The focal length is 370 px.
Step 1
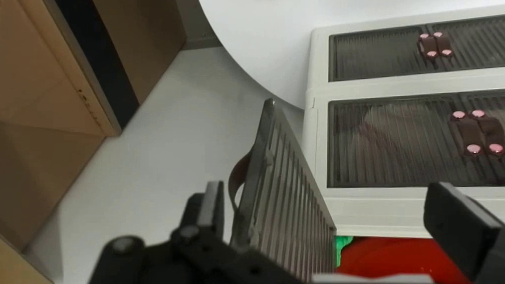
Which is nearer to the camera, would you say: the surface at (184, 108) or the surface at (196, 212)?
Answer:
The surface at (196, 212).
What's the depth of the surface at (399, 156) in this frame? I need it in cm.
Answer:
49.5 cm.
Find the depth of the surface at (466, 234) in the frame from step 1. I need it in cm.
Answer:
12.9 cm.
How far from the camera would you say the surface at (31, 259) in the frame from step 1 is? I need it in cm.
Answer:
87.1 cm.
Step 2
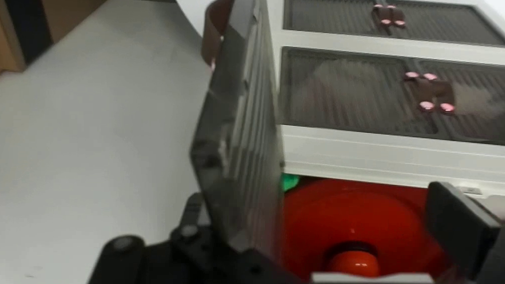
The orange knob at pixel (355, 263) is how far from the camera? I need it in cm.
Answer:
43.9 cm.
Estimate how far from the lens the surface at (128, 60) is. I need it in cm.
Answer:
109.9 cm.
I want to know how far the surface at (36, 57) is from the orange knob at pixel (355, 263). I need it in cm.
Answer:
103.5 cm.
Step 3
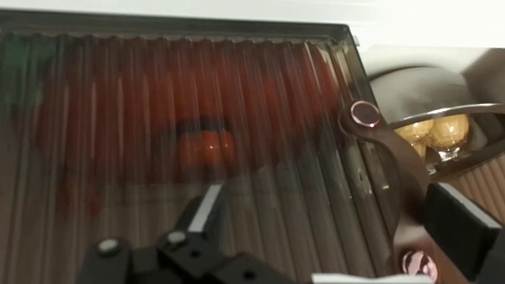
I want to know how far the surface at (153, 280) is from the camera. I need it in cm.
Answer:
10.6 cm.
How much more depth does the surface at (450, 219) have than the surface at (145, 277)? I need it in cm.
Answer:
4.3 cm.
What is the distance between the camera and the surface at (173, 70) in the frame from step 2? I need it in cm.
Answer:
107.6 cm.
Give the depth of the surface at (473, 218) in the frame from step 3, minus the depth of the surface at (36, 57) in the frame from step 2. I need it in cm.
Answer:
-92.7 cm.
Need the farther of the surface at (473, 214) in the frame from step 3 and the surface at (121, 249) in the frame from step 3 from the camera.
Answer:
The surface at (473, 214) in the frame from step 3.
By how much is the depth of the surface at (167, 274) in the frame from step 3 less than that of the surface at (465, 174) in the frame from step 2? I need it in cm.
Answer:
25.2 cm.
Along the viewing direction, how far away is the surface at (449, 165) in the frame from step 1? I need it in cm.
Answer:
46.5 cm.
